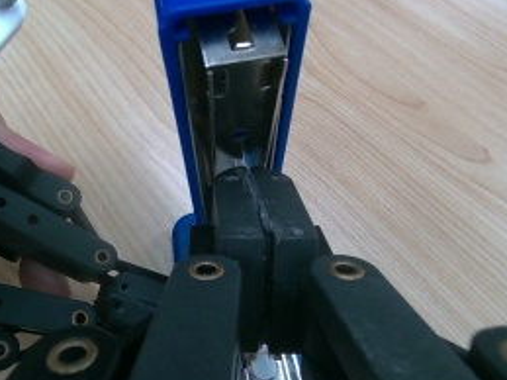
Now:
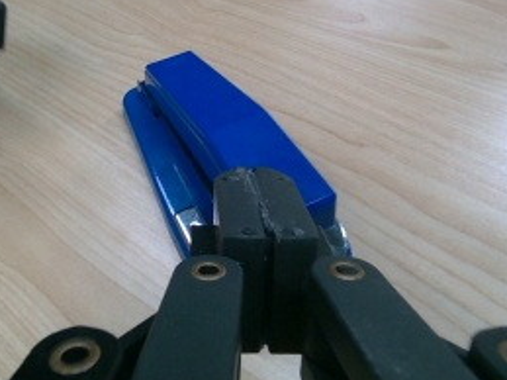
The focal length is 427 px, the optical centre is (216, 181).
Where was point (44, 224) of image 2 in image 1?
hidden
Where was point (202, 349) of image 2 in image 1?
on the gripper
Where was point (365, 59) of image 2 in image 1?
[475, 228]
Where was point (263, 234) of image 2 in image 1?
on the gripper
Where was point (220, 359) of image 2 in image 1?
on the gripper
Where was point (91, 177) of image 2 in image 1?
hidden
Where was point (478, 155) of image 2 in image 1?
out of view
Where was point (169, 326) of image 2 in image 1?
on the gripper
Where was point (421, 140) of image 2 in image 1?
out of view
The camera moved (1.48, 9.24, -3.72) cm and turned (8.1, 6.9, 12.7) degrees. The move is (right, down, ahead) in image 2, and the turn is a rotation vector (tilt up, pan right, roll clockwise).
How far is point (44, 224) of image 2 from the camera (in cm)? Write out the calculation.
Same point in image 1: hidden, so can't triangulate
Depth by eye ≈ 18.3 cm
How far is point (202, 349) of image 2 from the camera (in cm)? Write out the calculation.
Same point in image 1: it moves with the camera, so can't triangulate
Depth by eye ≈ 5.3 cm
